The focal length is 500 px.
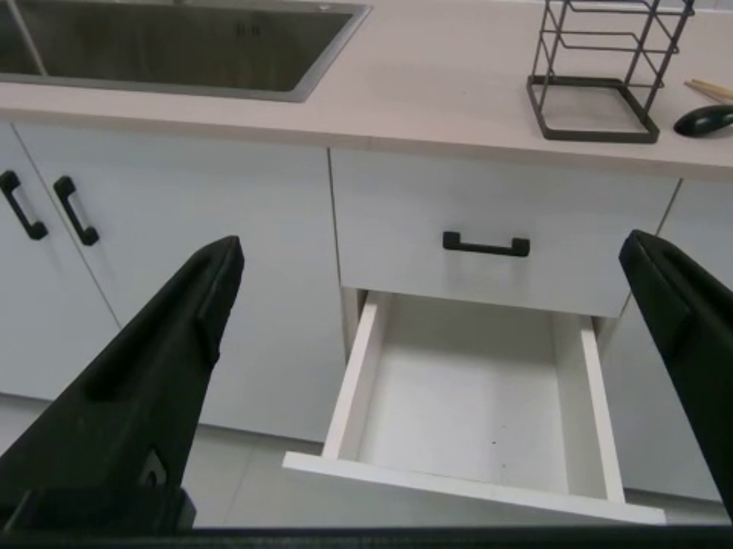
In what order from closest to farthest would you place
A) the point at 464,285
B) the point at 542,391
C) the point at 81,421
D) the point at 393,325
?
the point at 81,421 → the point at 464,285 → the point at 542,391 → the point at 393,325

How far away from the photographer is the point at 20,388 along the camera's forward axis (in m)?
1.062

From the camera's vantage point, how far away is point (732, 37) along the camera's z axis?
31.77 inches

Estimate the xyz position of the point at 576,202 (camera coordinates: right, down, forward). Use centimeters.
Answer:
(23.4, -8.0, 54.2)

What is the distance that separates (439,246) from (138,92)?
411 mm

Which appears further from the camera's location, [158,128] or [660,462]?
[660,462]

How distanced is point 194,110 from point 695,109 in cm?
55.3

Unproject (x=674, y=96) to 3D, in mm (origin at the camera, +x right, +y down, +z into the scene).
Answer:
(386, -223, 602)

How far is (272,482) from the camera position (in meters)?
1.010

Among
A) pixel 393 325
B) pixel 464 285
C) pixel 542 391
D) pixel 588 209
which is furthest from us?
pixel 393 325

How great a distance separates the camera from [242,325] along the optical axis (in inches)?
31.06

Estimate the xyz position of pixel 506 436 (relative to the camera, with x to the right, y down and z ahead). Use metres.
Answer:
(0.203, 0.237, 0.708)

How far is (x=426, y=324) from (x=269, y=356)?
269mm

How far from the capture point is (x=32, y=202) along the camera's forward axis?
0.714 meters

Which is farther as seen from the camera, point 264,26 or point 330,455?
point 264,26

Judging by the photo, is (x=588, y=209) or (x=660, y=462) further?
(x=660, y=462)

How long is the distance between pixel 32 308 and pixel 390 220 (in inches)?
25.78

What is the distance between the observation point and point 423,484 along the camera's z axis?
0.491m

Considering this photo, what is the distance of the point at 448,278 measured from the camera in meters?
0.649

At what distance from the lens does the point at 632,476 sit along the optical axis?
863mm

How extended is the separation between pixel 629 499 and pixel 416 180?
82.3cm

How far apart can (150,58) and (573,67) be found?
31.28 inches

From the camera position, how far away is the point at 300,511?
975 mm
